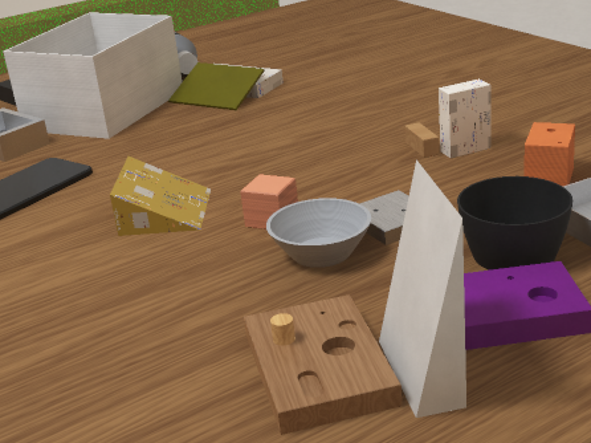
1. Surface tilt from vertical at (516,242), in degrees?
11 degrees
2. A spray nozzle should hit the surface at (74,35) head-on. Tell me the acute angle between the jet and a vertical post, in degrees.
90 degrees
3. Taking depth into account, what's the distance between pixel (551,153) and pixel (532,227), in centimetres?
18 cm
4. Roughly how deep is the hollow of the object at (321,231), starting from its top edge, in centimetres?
3 cm
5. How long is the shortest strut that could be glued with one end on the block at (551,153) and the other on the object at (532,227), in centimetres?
9 cm
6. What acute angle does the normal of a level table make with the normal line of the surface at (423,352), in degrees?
76 degrees
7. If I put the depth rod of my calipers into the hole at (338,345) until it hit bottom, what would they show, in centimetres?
1 cm
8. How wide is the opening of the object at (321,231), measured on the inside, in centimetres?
9 cm
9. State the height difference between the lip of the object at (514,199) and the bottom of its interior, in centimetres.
5 cm
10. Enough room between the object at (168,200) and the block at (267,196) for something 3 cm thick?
Yes
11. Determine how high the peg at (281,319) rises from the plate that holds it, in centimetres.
2 cm
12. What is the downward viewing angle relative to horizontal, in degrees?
26 degrees
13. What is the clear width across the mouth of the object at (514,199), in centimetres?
10 cm
